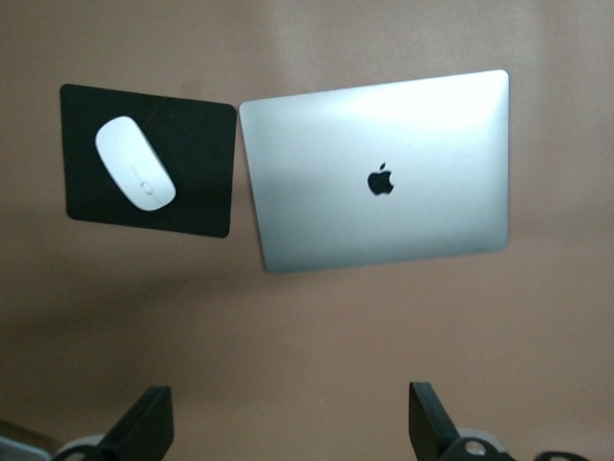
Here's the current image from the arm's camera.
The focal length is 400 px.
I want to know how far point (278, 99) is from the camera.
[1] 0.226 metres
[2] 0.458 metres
[2] 0.458 metres

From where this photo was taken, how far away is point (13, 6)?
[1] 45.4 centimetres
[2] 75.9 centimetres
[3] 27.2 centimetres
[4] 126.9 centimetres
[1] 45.4 centimetres

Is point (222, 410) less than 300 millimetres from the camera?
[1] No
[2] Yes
[1] No

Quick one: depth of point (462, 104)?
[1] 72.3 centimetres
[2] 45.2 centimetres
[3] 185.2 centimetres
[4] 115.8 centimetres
[2] 45.2 centimetres

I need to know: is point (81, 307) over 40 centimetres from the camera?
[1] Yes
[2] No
[1] Yes

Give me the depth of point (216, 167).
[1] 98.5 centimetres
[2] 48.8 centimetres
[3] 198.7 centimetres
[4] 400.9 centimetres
[2] 48.8 centimetres

